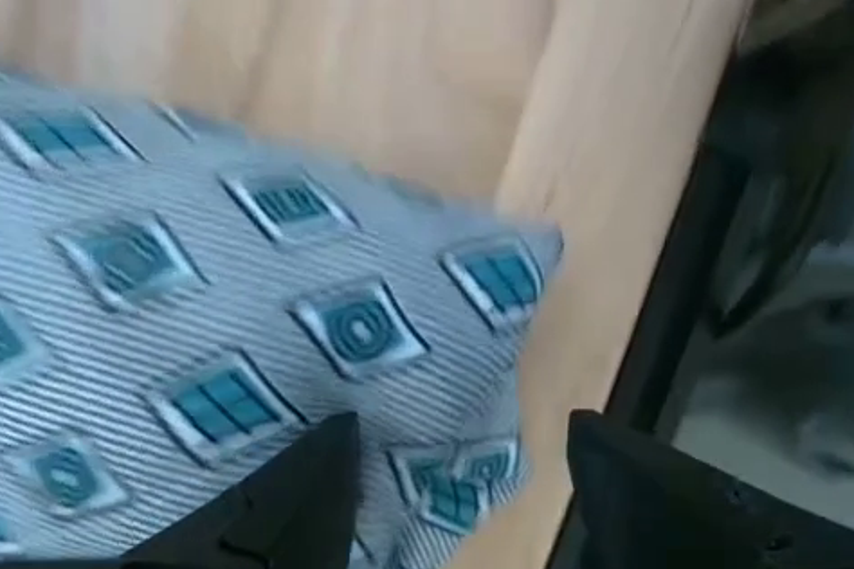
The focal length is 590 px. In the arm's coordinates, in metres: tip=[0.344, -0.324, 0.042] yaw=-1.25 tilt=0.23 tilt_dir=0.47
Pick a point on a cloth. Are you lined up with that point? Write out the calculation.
Cloth: pixel (507, 278)
Going straight down, the gripper lands at: (464, 420)
Offset right in the picture ≈ 0.008 m
Offset up in the picture ≈ 0.028 m
Picture right, in the arm's axes = (cos(yaw), sin(yaw)) = (cos(-1.25), sin(-1.25)) = (0.315, -0.949)
Picture up, in the arm's axes = (-sin(yaw), cos(yaw)) = (0.949, 0.315)
Move = offset right * picture right + offset up * picture up = 0.008 * (0.315, -0.949) + 0.028 * (0.949, 0.315) = (0.029, 0.001) m
Target = tip + move = (0.344, -0.324) + (0.029, 0.001) = (0.373, -0.323) m
Length of the move = sqrt(0.029^2 + 0.001^2) = 0.029 m
Lined up (within 0.02 m)? 0.029 >= 0.02, so no
